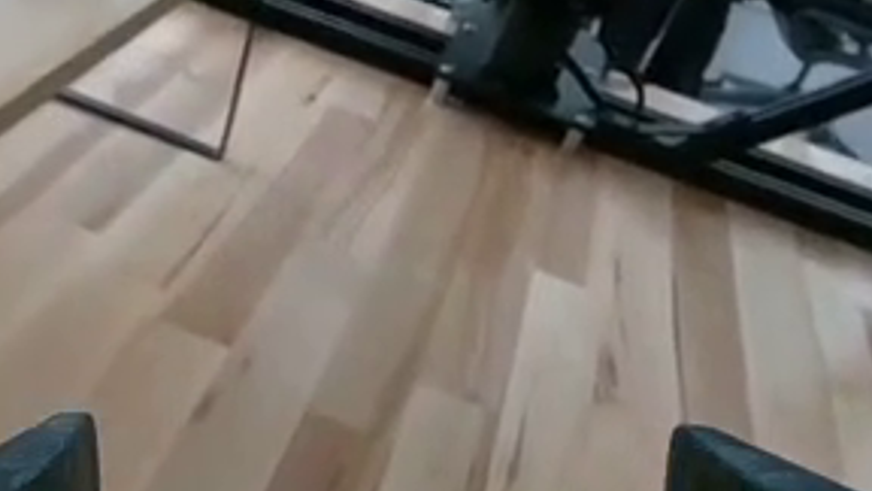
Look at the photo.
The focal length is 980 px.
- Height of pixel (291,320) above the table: 0.0 inches
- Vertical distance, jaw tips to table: 8.9 inches
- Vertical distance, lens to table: 11.9 inches
